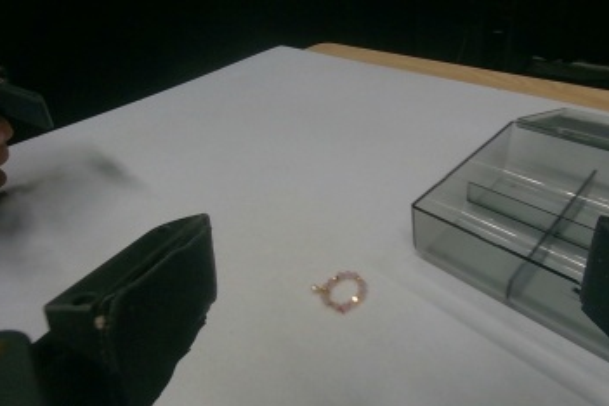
Prompt: I'm about to grab the small beaded trinket. How wide is it? I need it in centimetres. No need to be exact.
Response: About 3 cm.

Prompt: Estimate the camera's range to the small beaded trinket. I need it in centimetres. No need to be exact.
Response: About 24 cm.

